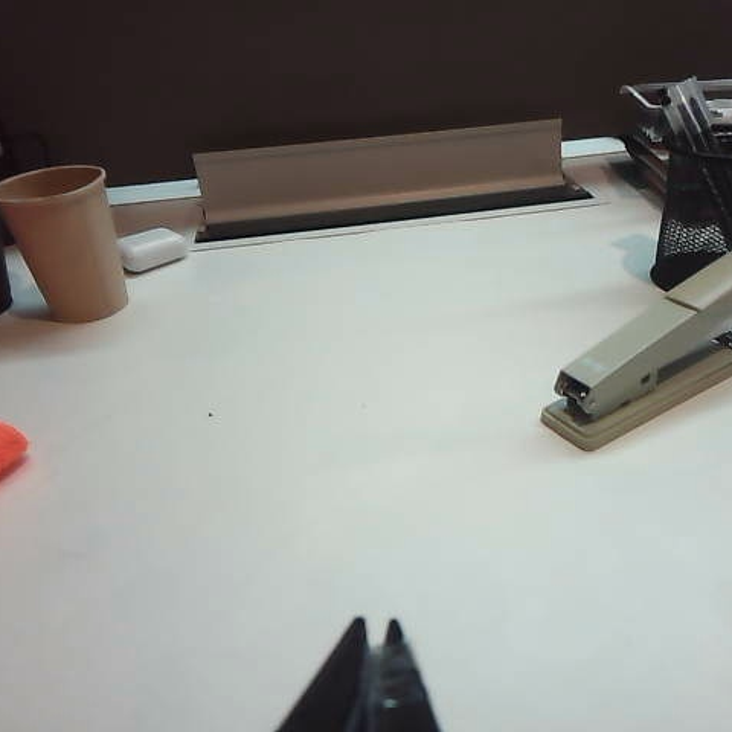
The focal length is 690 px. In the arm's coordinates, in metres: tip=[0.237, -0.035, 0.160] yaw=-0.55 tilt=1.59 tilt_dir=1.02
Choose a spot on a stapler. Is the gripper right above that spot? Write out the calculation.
Stapler: at (688, 343)
Spot straight below the gripper: below the image
Offset right in the image ≈ 0.129 m
Offset up in the image ≈ 0.266 m
Image right, in the arm's axes = (cos(yaw), sin(yaw)) = (cos(-0.55), sin(-0.55)) = (0.853, -0.523)
Image up, in the arm's axes = (-sin(yaw), cos(yaw)) = (0.523, 0.853)
Move = offset right * image right + offset up * image up = 0.129 * (0.853, -0.523) + 0.266 * (0.523, 0.853) = (0.249, 0.159) m
Goal = tip + move = (0.237, -0.035) + (0.249, 0.159) = (0.486, 0.124) m
Distance to move = sqrt(0.249^2 + 0.159^2) = 0.295 m
Lined up (within 0.02 m)? 0.295 >= 0.02, so no
